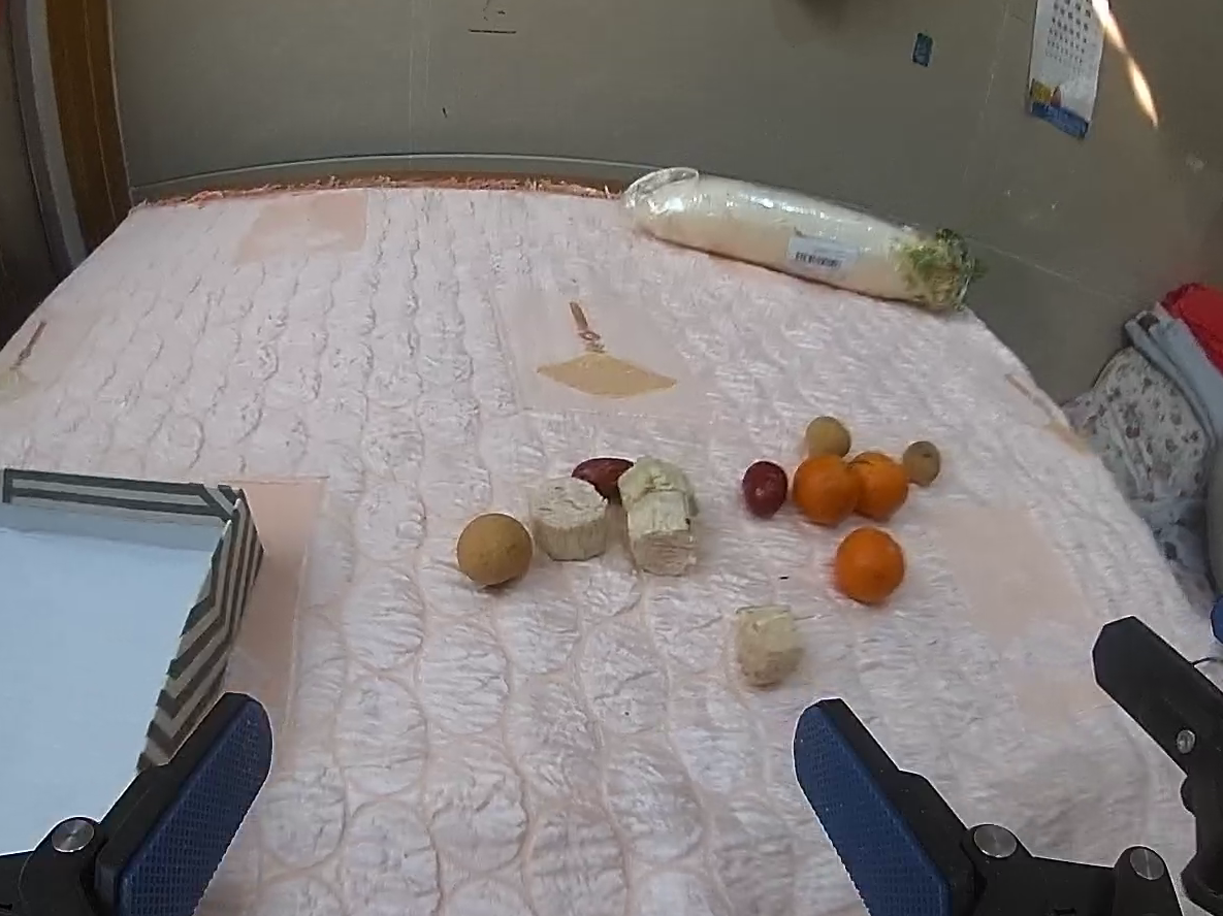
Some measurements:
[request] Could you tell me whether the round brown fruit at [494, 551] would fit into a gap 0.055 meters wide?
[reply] yes
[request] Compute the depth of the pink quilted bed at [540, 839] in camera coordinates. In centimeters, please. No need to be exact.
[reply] I'd estimate 17 centimeters.
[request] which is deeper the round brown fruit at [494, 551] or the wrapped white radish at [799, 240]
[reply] Farther: the wrapped white radish
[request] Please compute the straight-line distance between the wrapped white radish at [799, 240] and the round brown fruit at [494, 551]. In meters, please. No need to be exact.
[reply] The distance is about 0.40 meters.
